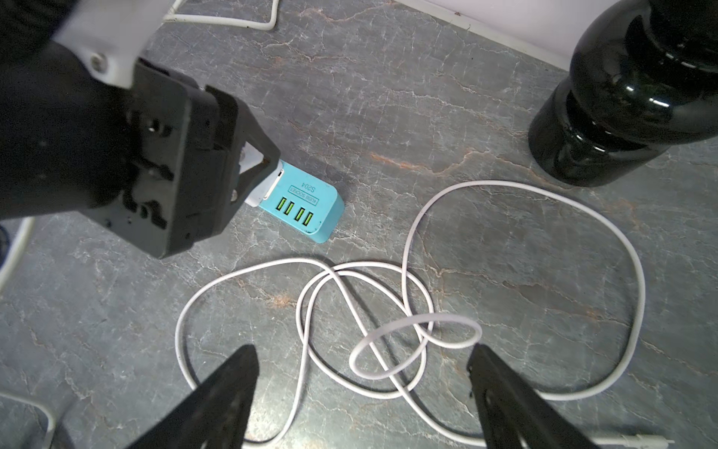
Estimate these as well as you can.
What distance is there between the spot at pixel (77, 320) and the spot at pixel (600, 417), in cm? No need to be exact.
48 cm
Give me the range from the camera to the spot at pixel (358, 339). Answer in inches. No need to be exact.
9 in
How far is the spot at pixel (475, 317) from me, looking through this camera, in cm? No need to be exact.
21 cm
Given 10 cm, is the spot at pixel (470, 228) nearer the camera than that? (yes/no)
No
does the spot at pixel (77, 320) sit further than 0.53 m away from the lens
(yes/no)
No
